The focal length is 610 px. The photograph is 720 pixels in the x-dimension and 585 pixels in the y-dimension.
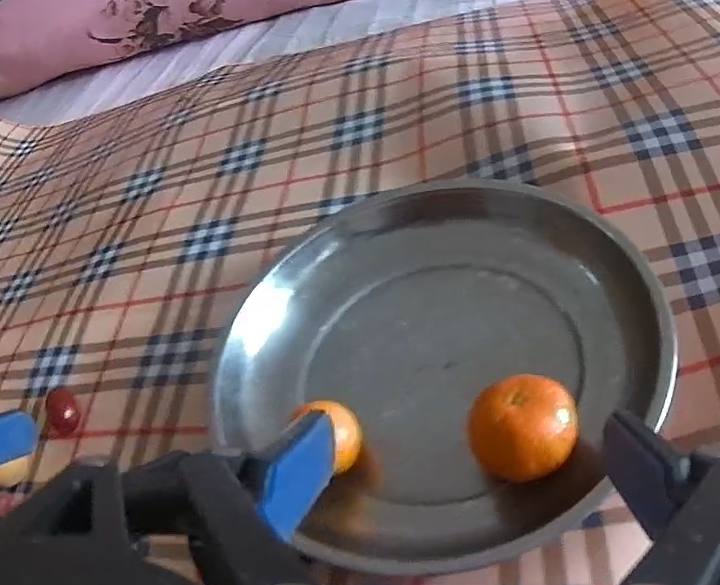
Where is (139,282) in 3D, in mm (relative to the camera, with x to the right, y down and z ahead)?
(-152, -6, 398)

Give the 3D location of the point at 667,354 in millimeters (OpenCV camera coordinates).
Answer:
(121, 26, 220)

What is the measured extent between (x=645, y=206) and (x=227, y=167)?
31.8 centimetres

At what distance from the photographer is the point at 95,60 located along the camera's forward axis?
840mm

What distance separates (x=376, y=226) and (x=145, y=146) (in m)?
0.324

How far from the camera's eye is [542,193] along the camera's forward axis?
0.993 ft

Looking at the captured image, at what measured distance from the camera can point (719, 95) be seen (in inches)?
12.34

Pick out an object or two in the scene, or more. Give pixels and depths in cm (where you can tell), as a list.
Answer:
- small smooth orange fruit [345, 433]
- round metal plate [442, 206]: 32.8 cm
- mandarin [523, 427]: 21.7 cm
- pale yellow fruit [11, 471]
- red date [64, 411]: 31.6 cm

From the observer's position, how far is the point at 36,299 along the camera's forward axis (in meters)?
0.434

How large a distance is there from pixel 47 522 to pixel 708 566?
0.286 ft

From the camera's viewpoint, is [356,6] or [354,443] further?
[356,6]

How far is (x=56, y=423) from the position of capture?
1.037 feet

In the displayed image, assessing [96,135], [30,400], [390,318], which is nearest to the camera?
[390,318]

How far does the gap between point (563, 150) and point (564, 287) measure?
0.325 feet

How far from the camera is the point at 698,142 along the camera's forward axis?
0.298 m

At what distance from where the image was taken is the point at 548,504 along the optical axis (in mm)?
210

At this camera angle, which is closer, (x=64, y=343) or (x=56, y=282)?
(x=64, y=343)

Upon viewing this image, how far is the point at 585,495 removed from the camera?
198mm
